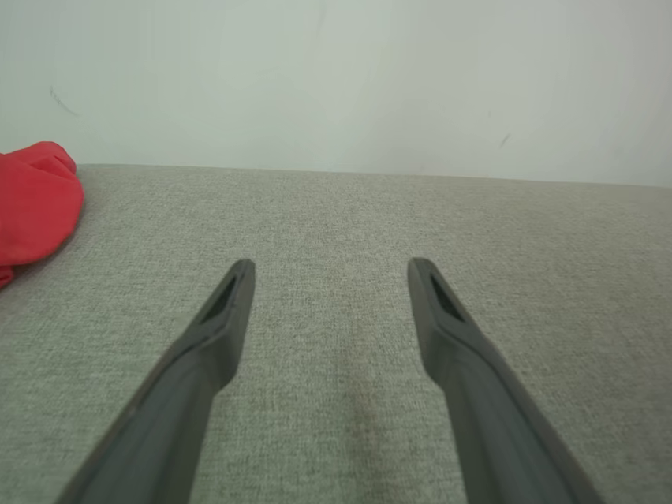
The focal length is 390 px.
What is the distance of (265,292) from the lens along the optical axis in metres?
0.179

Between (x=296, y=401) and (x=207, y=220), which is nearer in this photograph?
(x=296, y=401)

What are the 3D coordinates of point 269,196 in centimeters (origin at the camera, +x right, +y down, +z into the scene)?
(-4.9, -4.1, 27.8)

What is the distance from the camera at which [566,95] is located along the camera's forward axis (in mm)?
500

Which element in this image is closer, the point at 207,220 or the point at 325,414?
the point at 325,414

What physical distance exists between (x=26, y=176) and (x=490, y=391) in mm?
272

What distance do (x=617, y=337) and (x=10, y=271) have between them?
28.1cm

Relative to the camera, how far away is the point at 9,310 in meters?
0.159

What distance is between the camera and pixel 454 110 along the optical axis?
49.5 centimetres

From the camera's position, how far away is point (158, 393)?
0.066 m

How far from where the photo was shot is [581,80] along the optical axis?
492 millimetres

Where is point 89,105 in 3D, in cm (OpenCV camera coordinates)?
(-29.5, -17.6, 44.3)

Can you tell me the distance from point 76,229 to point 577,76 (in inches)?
22.71

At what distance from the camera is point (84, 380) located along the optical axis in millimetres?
133

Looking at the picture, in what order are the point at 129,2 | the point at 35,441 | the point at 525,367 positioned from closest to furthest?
the point at 35,441, the point at 525,367, the point at 129,2

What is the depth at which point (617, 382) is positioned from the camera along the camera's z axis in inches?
5.95

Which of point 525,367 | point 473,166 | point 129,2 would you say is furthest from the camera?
point 473,166

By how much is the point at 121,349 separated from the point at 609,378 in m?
0.195

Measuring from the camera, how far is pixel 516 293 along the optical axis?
0.194m

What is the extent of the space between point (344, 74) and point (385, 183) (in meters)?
0.210

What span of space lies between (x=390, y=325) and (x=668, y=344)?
12.9 cm

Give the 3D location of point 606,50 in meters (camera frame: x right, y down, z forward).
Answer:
(0.341, -0.254, 0.477)

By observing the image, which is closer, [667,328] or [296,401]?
[296,401]
